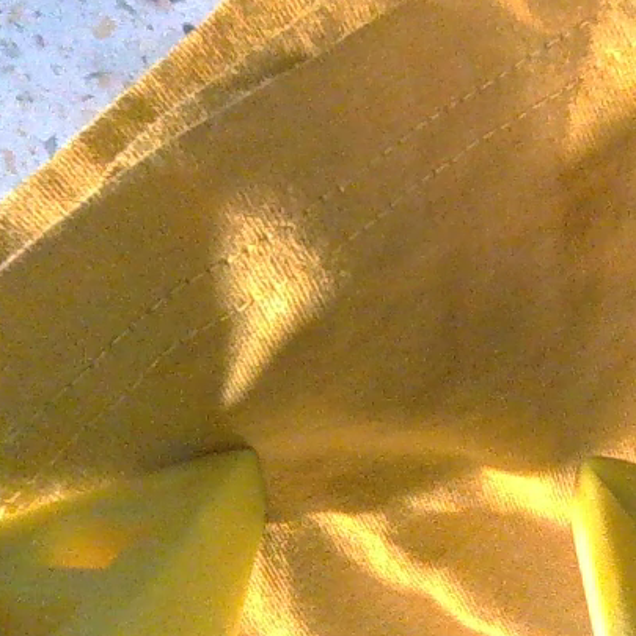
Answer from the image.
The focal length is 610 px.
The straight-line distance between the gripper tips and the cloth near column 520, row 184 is 0.049 meters.
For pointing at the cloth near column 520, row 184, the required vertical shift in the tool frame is up.
